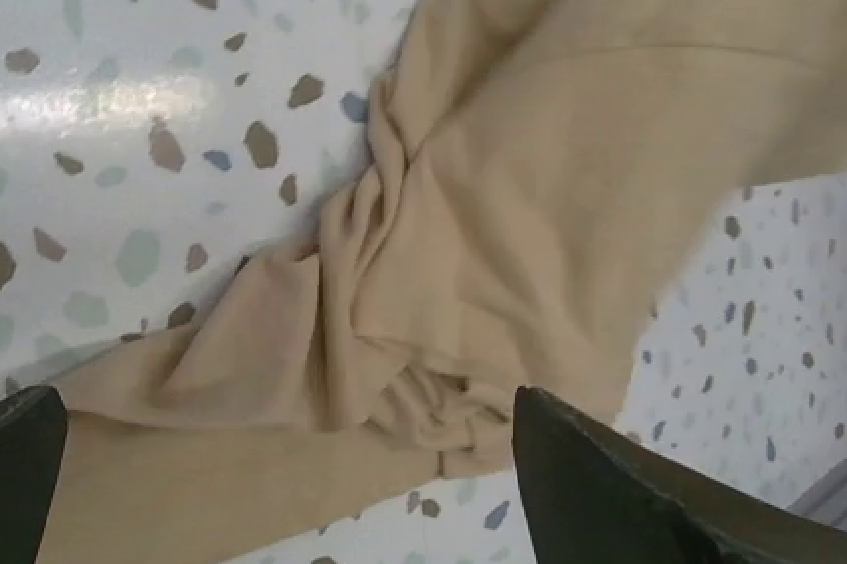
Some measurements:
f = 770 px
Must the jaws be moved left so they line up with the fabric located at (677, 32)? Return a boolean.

False

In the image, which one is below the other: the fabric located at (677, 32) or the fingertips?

In the image, the fingertips are below the fabric located at (677, 32).

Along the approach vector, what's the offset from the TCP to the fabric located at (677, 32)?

Around 8.0 inches forward.

